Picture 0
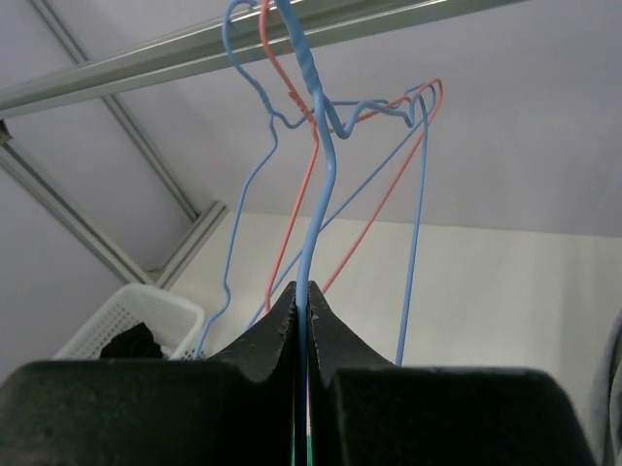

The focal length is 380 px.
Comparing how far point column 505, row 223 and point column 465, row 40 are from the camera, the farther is point column 505, row 223.
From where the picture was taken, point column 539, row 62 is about 0.473 m away.
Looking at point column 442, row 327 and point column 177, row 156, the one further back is point column 177, row 156.
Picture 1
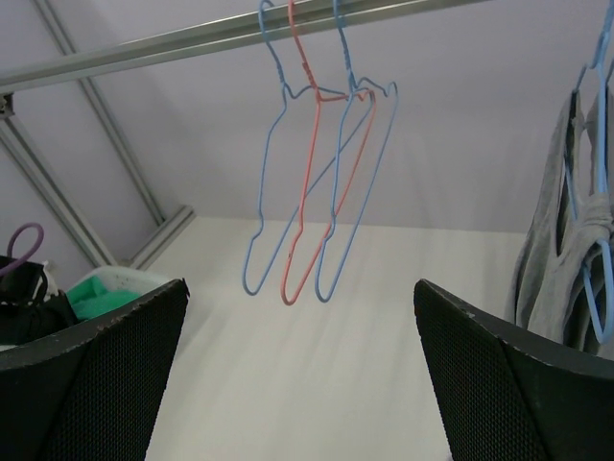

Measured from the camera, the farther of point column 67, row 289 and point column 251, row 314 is point column 67, row 289.
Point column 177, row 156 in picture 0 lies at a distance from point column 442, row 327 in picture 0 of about 0.739 m.
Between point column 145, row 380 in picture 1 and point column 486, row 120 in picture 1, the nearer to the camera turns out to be point column 145, row 380 in picture 1.
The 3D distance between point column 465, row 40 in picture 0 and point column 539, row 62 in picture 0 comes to 0.096 m.
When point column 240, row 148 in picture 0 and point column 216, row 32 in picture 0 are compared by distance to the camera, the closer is point column 216, row 32 in picture 0.
